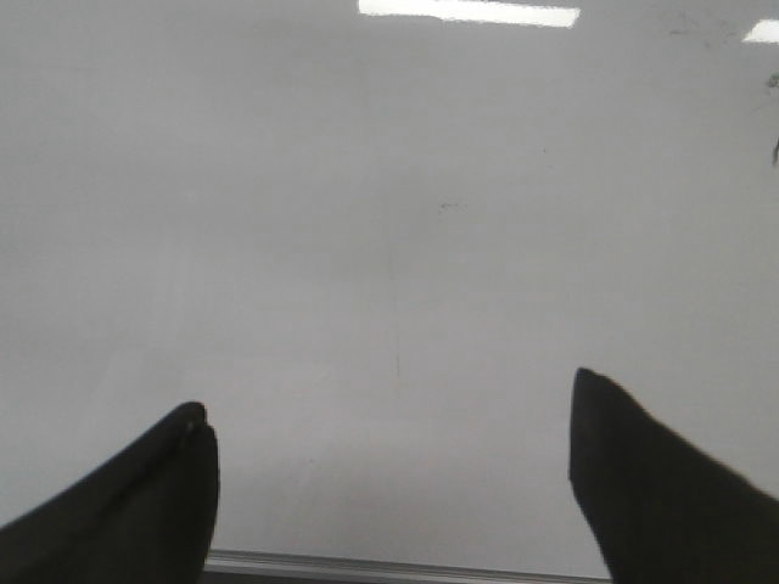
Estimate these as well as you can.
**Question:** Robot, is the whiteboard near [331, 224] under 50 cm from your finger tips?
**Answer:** yes

